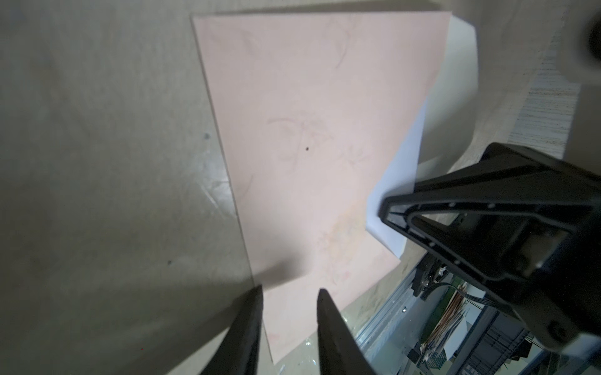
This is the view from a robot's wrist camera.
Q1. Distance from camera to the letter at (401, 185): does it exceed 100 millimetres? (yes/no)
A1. Yes

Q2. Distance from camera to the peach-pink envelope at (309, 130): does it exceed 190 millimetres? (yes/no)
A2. No

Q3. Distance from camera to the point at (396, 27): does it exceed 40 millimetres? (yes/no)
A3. Yes

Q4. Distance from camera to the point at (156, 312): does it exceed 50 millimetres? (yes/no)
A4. Yes

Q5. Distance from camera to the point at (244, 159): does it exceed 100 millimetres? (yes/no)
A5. No

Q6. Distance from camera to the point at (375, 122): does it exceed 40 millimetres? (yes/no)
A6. Yes

